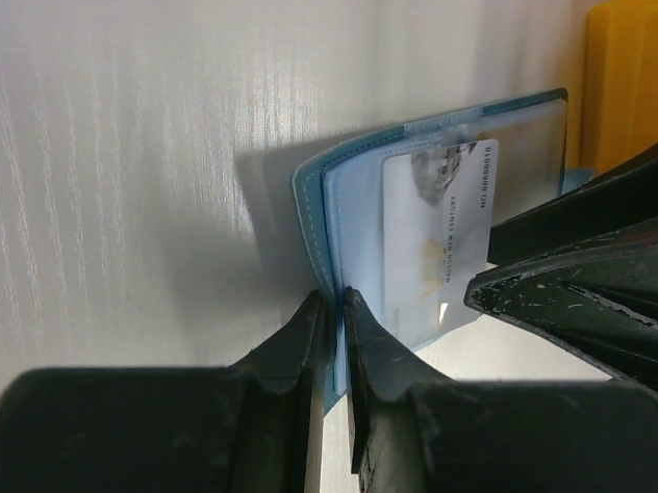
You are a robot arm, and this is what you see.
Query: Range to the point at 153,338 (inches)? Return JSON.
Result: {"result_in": 4.9}
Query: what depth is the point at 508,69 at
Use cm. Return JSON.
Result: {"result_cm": 16.8}
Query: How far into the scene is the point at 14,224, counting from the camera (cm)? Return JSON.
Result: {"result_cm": 9.7}
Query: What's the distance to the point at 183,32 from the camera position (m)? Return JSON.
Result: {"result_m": 0.104}
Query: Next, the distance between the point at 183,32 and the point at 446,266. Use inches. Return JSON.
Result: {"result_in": 5.0}
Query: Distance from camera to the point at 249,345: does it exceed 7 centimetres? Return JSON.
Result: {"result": true}
